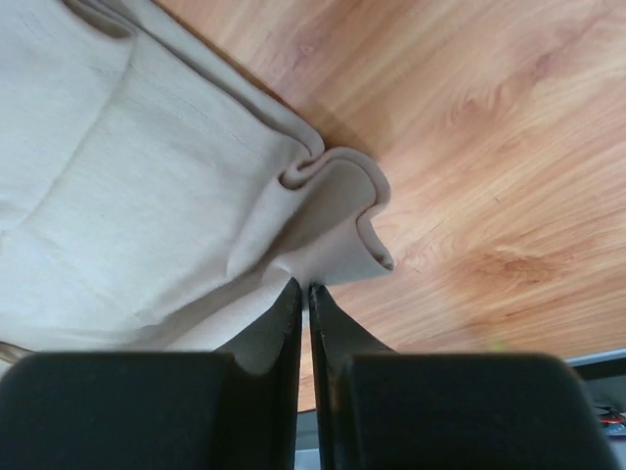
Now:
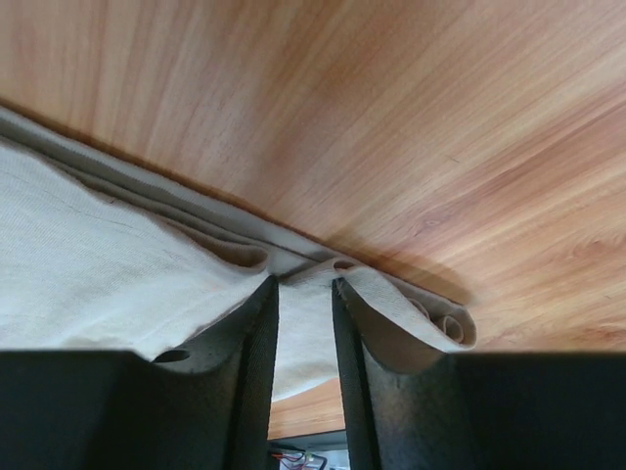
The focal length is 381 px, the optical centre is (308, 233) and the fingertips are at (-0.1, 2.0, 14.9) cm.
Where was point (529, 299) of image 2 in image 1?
[422, 194]
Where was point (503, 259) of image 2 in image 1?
[385, 122]
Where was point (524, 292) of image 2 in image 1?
[416, 181]
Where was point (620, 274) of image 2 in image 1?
[502, 160]
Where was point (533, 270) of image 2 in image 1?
[418, 145]
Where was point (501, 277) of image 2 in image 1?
[388, 154]
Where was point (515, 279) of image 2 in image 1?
[403, 159]
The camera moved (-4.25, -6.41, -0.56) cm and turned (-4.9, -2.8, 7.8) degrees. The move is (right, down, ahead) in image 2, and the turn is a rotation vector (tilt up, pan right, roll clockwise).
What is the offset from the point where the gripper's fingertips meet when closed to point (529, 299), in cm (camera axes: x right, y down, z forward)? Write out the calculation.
In image 1: (422, 194)
Lens distortion: small
Corrected for the turn = (422, 194) rotated by (4.9, 2.8, -7.8) degrees = (436, 143)
Disparity in y = 143 - 299 = -156 px
Pixels from centre = 143 - 233 = -90 px
Depth = (focal length * move down - pixels from centre * move ahead) / disparity = (381 * (-6.41) - (-90) * (-0.56)) / (-156) = (-2442.21 - 50.4) / (-156) = -2492.61 / (-156) = 16.0 cm
Right of the camera = (x - centre x) * depth / focal length = (529 - 308) * 16.0 / 381 = 9.3 cm
Down from the camera = (y - centre y) * depth / focal length = (299 - 233) * 16.0 / 381 = 2.8 cm
From the fingertips = (right, down, depth) - fingertips = (9.3, 2.8, 16.0) - (-0.1, 2.0, 14.9) = (9.4, 0.8, 1.1) cm
If I closed now, would that point be between the fingertips? no
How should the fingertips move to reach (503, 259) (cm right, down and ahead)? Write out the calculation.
In image 1: (385, 122)
Lens distortion: small
Corrected for the turn = (385, 122) rotated by (4.9, 2.8, -7.8) degrees = (388, 73)
Disparity in y = 73 - 259 = -186 px
Pixels from centre = 73 - 233 = -160 px
Depth = (focal length * move down - pixels from centre * move ahead) / disparity = (381 * (-6.41) - (-160) * (-0.56)) / (-186) = (-2442.21 - 89.6) / (-186) = -2531.81 / (-186) = 13.6 cm
Right of the camera = (x - centre x) * depth / focal length = (503 - 308) * 13.6 / 381 = 7.0 cm
Down from the camera = (y - centre y) * depth / focal length = (259 - 233) * 13.6 / 381 = 0.9 cm
From the fingertips = (right, down, depth) - fingertips = (7.0, 0.9, 13.6) - (-0.1, 2.0, 14.9) = (7.1, -1.1, -1.3) cm
If I closed now, would that point be between the fingertips? no
